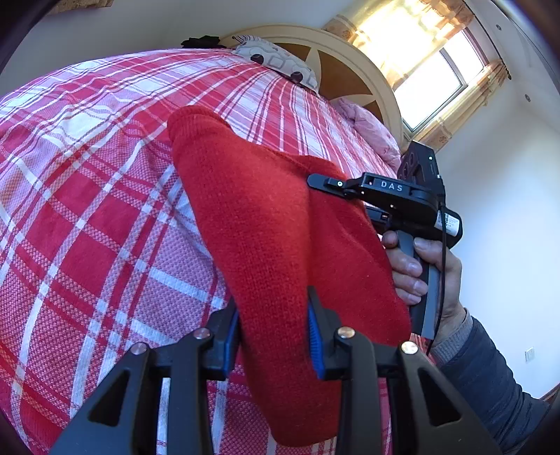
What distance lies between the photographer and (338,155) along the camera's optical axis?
504 millimetres

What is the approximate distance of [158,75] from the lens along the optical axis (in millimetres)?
245

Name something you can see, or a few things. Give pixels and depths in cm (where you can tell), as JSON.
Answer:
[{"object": "patterned pillow", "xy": [276, 59], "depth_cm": 90.3}, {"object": "grey sleeve", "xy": [490, 371]}, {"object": "rounded headboard", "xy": [350, 70], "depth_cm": 120.3}, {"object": "bed", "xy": [87, 209]}, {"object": "red knitted garment", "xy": [265, 224], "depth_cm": 10.8}]

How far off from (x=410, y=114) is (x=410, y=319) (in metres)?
2.140

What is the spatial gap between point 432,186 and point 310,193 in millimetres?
122

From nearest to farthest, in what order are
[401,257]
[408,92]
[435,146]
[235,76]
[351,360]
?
[351,360]
[401,257]
[235,76]
[408,92]
[435,146]

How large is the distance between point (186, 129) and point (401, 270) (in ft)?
0.735

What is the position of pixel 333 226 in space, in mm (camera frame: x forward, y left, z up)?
(184, -53, 10)

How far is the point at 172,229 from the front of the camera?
13.7 centimetres

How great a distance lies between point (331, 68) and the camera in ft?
4.017

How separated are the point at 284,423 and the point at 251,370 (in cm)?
3.4

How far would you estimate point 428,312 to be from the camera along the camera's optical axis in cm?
15.5

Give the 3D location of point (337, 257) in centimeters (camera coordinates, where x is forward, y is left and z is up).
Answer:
(16.7, -5.1, -1.5)

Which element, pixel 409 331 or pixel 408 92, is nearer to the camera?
pixel 409 331

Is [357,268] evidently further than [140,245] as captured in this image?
Yes

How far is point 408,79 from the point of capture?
119.5cm

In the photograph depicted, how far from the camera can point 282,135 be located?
0.363m

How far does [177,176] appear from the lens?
16.6 centimetres
